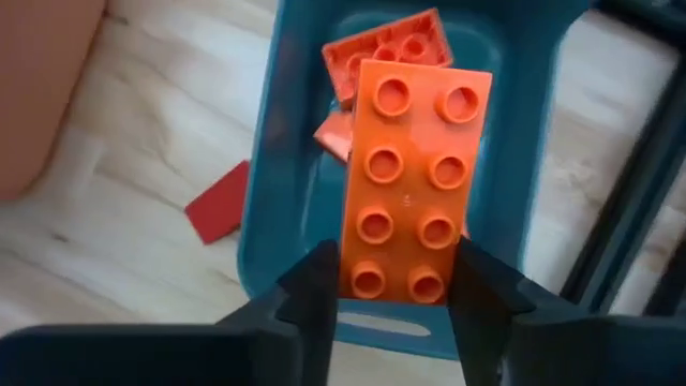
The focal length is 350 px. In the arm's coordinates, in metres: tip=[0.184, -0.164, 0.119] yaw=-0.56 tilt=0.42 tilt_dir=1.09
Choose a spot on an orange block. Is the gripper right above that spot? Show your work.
Orange block: pixel (413, 171)
Spot straight below the gripper: (379, 254)
Error right in the picture ≈ 0.007 m
Error up in the picture ≈ 0.023 m
Picture right, in the arm's axes = (cos(yaw), sin(yaw)) = (cos(-0.56), sin(-0.56)) = (0.847, -0.531)
Picture up, in the arm's axes = (-sin(yaw), cos(yaw)) = (0.531, 0.847)
Move = error right × picture right + error up × picture up = 0.007 × (0.847, -0.531) + 0.023 × (0.531, 0.847) = (0.018, 0.016) m
Goal = tip + move = (0.184, -0.164) + (0.018, 0.016) = (0.202, -0.148) m
Distance to move = √(0.018² + 0.016²) = 0.024 m
Lined up (within 0.02 m)? 0.024 ≥ 0.02, so no
